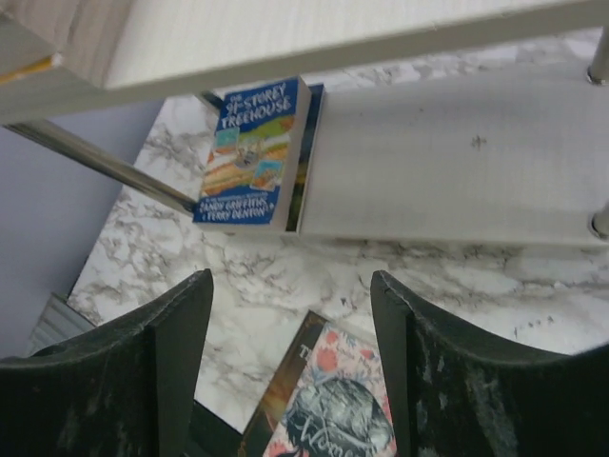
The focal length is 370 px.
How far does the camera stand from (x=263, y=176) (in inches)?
18.10

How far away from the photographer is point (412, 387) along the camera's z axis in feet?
0.305

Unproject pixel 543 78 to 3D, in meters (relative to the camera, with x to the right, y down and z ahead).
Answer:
(0.250, -0.161, 0.389)

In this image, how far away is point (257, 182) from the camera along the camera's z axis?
46.1cm

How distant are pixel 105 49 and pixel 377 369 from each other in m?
0.368

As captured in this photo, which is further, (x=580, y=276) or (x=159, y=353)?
(x=580, y=276)

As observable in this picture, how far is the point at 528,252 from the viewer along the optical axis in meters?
0.406

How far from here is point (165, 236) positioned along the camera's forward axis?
646 millimetres

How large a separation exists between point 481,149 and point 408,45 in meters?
0.294

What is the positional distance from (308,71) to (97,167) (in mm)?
302

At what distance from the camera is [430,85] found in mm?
444

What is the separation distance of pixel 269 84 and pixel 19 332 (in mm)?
659

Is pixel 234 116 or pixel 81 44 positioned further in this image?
pixel 234 116

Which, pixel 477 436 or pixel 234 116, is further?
pixel 234 116

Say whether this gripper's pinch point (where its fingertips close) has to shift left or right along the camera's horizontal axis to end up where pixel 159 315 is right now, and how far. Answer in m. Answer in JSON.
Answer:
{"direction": "left", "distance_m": 0.033}

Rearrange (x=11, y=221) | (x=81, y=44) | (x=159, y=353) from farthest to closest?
1. (x=11, y=221)
2. (x=81, y=44)
3. (x=159, y=353)

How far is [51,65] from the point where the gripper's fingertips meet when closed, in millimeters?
170

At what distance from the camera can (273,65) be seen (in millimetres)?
164

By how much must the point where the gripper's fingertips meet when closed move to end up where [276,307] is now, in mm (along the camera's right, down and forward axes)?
(-37, 85, 366)

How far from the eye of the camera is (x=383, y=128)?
453mm

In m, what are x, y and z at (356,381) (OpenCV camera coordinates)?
(0.053, 0.164, 0.406)

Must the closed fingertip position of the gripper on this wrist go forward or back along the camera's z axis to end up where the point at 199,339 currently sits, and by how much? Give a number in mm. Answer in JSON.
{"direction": "back", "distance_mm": 21}

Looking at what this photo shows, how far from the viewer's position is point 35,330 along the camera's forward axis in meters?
0.714

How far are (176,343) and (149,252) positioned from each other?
594mm

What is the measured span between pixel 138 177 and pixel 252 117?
0.555ft

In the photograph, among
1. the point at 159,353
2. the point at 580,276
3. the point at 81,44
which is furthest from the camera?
the point at 580,276

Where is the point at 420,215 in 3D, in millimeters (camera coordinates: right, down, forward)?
(121, -17, 402)
